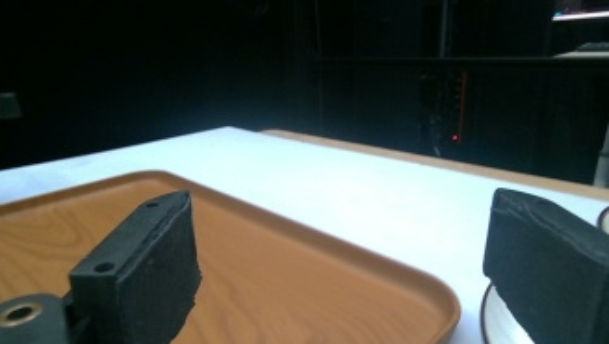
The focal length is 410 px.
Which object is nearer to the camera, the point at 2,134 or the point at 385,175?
the point at 385,175

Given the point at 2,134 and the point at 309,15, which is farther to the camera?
the point at 309,15

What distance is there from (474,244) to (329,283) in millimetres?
117

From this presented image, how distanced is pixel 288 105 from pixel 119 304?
1.603m

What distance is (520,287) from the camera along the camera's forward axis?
3.31 inches

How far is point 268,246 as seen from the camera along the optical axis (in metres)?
0.291

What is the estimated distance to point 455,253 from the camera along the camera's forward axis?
278mm

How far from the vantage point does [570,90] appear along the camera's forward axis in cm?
153.9

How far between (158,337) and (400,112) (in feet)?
5.385

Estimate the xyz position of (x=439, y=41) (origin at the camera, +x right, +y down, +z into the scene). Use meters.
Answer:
(0.659, -0.635, 1.996)

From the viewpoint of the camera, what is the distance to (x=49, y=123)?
113.3 cm

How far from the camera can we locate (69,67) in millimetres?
1145

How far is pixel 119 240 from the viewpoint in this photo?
7.3 centimetres

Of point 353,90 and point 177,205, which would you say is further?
point 353,90

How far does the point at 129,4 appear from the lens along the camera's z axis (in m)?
1.220

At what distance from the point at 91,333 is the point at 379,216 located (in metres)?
0.296

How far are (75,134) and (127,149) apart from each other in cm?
71.0

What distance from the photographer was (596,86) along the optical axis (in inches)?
58.34

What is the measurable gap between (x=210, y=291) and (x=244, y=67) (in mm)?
1370

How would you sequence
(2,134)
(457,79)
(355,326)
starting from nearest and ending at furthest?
(355,326) < (2,134) < (457,79)

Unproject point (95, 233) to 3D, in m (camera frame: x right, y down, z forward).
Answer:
(-0.170, 0.050, 0.326)

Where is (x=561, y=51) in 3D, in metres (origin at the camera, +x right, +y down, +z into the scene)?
(0.890, -0.417, 1.406)

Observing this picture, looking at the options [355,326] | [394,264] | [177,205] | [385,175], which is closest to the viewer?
[177,205]
